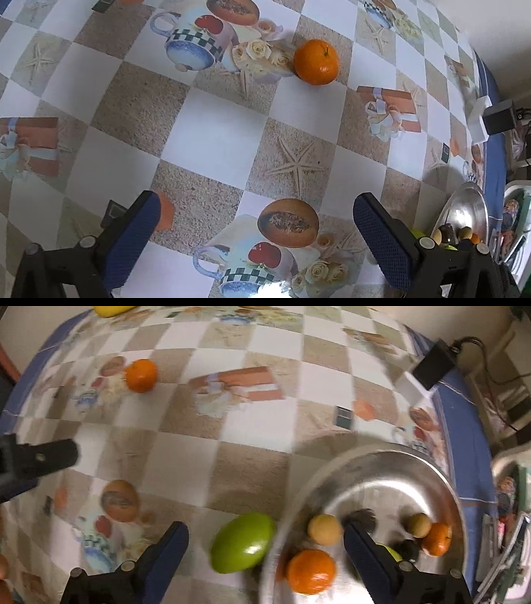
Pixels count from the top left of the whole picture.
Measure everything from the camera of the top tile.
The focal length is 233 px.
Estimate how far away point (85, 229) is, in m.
0.130
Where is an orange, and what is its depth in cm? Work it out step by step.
Position in the image: (316, 61)
Endpoints: (316, 38), (316, 86)
Span in the image = 86 - 38 = 48 px
True span: about 4.0 cm
Distance from the camera = focal length * true span / span in the image = 233 * 4.0 / 48 = 19.4 cm
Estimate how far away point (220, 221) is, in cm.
16.0
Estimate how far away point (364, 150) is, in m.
0.204
